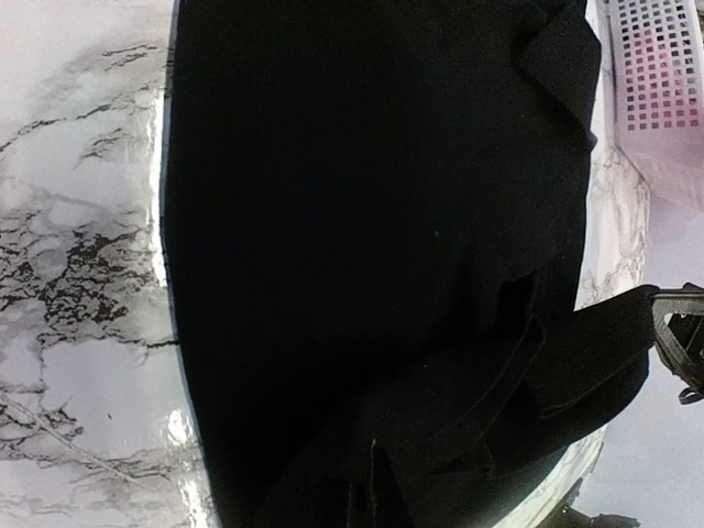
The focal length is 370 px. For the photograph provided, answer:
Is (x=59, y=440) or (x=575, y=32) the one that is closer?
(x=59, y=440)

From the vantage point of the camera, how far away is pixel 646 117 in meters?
0.26

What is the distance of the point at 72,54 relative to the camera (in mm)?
68

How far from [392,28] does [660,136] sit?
29.9 centimetres

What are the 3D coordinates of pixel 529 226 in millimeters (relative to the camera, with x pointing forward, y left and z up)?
(195, -97, 26)

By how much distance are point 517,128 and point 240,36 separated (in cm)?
14.5

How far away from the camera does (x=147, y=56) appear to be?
81 mm

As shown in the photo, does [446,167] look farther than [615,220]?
No

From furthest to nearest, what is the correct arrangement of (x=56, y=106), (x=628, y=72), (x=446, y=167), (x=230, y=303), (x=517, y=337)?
(x=628, y=72), (x=517, y=337), (x=446, y=167), (x=230, y=303), (x=56, y=106)

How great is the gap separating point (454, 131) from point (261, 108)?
84 mm

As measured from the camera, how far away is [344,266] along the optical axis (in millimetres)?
128

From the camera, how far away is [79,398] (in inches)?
3.31

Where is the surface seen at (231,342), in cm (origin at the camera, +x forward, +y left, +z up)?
(11.0, 4.0, -2.2)

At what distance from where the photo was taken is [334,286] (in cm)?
12.7

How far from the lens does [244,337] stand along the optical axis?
11.2 cm

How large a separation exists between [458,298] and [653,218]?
54.7cm

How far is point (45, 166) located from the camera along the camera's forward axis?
0.07 meters
